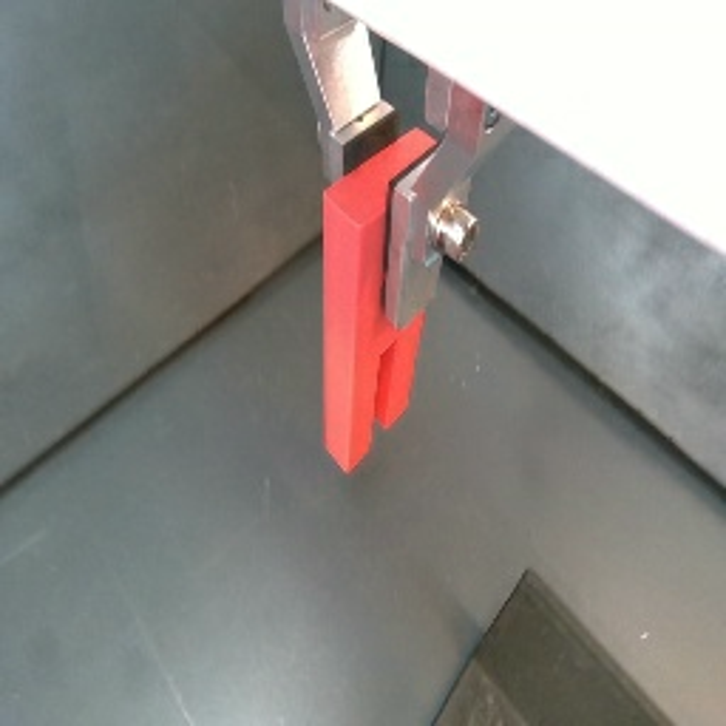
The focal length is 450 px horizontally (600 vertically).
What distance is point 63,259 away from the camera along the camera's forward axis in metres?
0.24

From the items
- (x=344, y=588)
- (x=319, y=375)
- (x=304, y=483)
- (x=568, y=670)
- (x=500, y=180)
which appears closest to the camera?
(x=568, y=670)

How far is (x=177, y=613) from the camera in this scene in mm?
209

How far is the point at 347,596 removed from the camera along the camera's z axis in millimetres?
215

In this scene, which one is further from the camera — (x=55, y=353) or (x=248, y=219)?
(x=248, y=219)

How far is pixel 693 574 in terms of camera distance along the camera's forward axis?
0.739 feet

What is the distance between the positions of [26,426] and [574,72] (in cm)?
27.0

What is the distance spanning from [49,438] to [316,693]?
172 mm

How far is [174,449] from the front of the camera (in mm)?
248

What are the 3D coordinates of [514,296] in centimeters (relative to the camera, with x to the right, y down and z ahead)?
(10.5, -3.5, 29.2)

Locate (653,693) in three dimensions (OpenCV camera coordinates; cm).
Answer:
(13.6, 11.2, 20.0)

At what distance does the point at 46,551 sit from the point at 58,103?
174 millimetres

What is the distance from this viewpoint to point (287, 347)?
0.28 meters

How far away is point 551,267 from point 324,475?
6.80 inches

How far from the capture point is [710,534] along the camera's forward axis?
23.5 centimetres

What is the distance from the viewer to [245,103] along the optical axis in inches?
11.29

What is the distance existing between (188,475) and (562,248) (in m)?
0.25

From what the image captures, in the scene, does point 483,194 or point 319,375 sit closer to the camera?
point 319,375

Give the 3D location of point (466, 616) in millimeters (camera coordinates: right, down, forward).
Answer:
(54, 91, 213)

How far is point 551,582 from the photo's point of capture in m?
0.22

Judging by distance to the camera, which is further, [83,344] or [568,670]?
[83,344]

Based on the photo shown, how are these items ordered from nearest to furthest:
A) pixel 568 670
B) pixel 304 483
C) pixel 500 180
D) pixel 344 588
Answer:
pixel 568 670 < pixel 344 588 < pixel 304 483 < pixel 500 180

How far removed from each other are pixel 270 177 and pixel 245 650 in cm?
21.7
